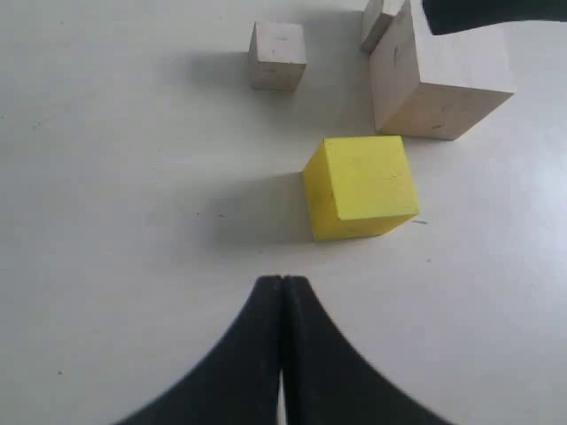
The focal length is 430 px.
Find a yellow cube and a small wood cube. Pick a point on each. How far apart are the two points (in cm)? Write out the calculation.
Yellow cube: at (357, 177), depth ≈ 29.5 cm
Small wood cube: at (436, 83), depth ≈ 31.6 cm
Offset in the image plane ≈ 9.1 cm
Depth offset = 31.6 - 29.5 = 2.1 cm
Total distance = √(offset in the image plane² + depth offset²) = √(9.1² + 2.1²) = 9.3 cm
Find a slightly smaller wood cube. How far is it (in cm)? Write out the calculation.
Location: (276, 55)
Edge pixels: (276, 90), (279, 23)
Span in pixels = √((279 - 276)² + (90 - 23)²) = 67 px
True span ≈ 5.3 cm
Distance = focal length × true span / span in pixels = 430 × 5.3 / 67 = 34.0 cm
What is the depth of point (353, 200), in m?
0.289
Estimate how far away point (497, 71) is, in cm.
33.1
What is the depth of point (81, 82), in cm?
34.5
